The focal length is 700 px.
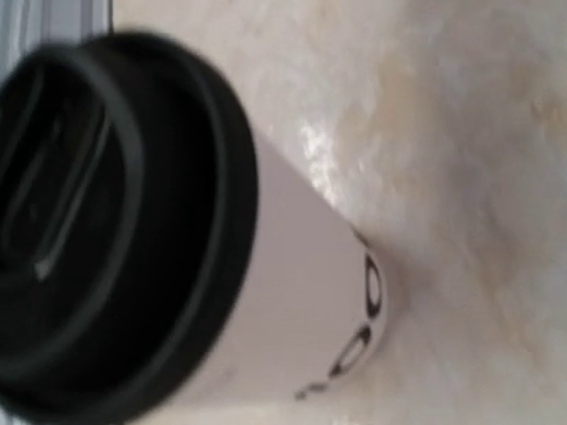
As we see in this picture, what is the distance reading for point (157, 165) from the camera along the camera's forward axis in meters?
0.12

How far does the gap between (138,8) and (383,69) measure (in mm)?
139

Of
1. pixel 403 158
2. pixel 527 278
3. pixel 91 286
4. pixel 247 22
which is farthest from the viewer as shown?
pixel 247 22

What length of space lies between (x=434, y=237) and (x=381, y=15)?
9.0cm

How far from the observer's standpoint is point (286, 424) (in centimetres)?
23.4

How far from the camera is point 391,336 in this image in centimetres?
22.6

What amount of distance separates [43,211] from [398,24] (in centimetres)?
16.5

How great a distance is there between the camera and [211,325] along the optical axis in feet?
0.40

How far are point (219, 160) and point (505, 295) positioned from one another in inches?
4.83

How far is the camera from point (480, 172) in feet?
0.74

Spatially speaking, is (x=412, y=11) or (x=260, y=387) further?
(x=412, y=11)

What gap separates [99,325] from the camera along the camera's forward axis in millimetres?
118

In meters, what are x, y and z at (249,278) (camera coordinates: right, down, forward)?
(-0.006, 0.012, 0.132)

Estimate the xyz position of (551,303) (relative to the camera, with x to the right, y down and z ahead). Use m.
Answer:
(0.080, 0.028, 0.205)

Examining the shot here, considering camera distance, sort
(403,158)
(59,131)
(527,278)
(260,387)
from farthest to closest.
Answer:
(403,158) → (527,278) → (260,387) → (59,131)

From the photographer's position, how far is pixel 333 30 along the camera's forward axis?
270 millimetres

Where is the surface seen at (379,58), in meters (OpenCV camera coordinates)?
(0.036, -0.057, 0.257)

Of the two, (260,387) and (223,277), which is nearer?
(223,277)

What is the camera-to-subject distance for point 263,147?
0.14 metres

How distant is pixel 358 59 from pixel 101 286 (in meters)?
0.17

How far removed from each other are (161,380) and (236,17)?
8.19 inches

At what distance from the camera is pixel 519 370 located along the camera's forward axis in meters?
0.20

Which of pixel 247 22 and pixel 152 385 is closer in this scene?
pixel 152 385
